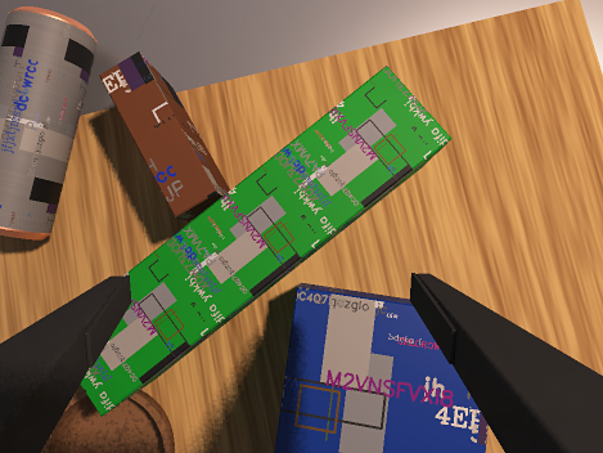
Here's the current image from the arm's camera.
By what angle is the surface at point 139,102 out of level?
Roughly 0 degrees
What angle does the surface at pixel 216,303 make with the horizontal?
Roughly 0 degrees
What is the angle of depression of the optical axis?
Roughly 85 degrees
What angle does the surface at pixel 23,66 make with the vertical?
Roughly 80 degrees
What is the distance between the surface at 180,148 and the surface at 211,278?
Roughly 2.8 inches
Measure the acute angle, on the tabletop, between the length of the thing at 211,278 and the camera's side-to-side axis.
Roughly 38 degrees
